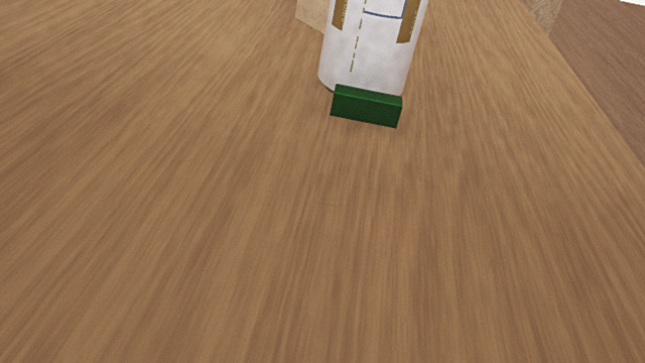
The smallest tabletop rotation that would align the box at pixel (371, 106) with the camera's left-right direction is 6°.
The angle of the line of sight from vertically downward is 54°.
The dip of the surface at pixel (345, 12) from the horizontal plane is 90°.
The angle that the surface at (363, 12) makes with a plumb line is 0°.
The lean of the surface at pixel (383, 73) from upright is 0°.
